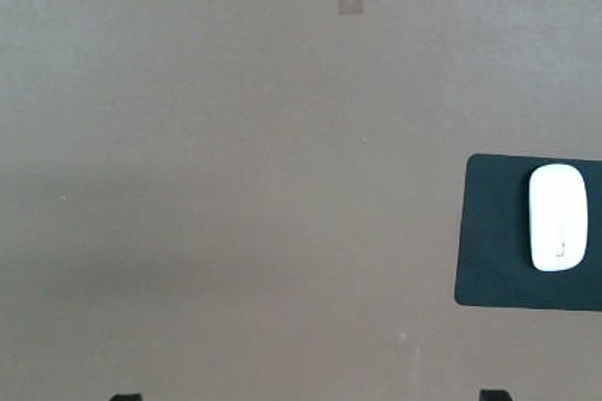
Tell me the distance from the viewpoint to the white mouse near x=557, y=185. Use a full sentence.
In camera coordinates, the white mouse near x=557, y=185 has a depth of 56.4 cm.
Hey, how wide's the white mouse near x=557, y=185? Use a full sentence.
Side to side, the width of the white mouse near x=557, y=185 is about 5.7 cm.
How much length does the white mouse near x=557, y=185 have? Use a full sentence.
The actual length of the white mouse near x=557, y=185 is close to 10.8 cm.
